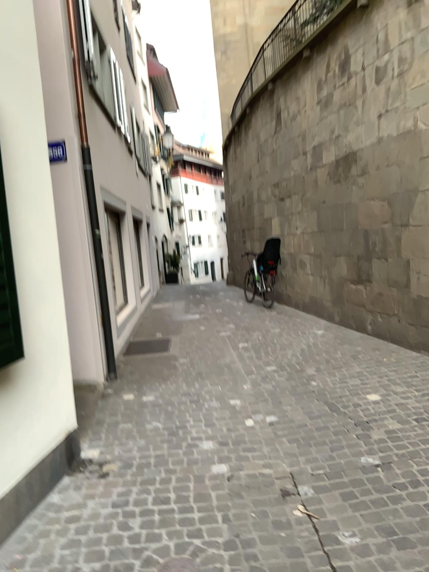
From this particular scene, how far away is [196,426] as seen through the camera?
3.77 meters

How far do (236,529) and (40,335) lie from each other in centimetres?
160

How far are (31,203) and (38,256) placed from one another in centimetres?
33

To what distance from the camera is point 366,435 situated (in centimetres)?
338

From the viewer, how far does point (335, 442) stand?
10.9ft

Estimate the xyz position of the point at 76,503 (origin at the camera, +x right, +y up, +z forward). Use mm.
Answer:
(-800, -1253, 2752)

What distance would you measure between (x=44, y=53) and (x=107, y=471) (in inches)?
110

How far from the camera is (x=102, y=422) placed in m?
3.95

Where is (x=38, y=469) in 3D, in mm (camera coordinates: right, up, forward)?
(-1043, -1087, 2820)

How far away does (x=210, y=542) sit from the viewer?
7.72 ft

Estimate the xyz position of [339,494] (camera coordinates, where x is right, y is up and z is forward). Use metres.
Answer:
(0.70, -1.18, 2.71)

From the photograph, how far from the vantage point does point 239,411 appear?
4.06m

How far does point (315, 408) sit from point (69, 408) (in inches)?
77.1

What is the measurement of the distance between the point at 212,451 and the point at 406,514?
1.32 meters

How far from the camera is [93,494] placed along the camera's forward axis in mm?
2844

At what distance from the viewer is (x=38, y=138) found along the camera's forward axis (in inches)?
117

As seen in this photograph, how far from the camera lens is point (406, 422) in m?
3.52
